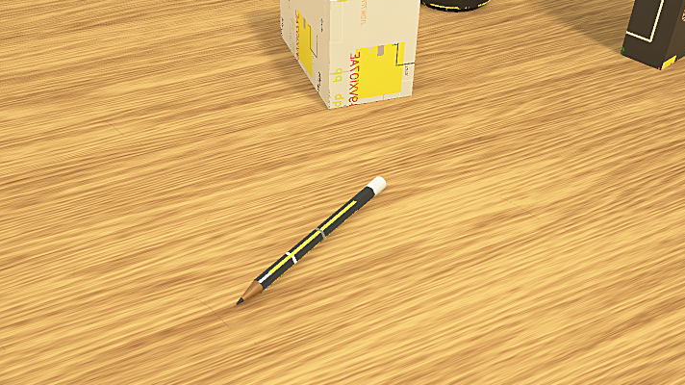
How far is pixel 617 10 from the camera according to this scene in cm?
69.8

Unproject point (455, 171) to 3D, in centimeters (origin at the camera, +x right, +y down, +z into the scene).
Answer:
(7.2, -1.3, 49.0)

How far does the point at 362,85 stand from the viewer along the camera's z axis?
544 millimetres

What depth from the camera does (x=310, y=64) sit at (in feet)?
1.871

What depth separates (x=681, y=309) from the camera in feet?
1.299

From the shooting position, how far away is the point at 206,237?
0.432 m

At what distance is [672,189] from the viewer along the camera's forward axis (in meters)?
0.480

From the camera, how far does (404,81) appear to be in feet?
1.820

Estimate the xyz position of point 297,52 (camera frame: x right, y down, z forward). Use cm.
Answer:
(-3.5, -10.9, 59.8)

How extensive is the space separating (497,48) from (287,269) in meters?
0.317

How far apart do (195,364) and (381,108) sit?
0.258m

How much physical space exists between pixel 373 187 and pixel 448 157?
69mm

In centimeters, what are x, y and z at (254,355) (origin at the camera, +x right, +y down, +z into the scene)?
(-4.2, 7.8, 36.4)

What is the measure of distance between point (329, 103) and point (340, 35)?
0.052 m

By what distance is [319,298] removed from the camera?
39.5 centimetres

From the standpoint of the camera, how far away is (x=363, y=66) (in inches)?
21.08
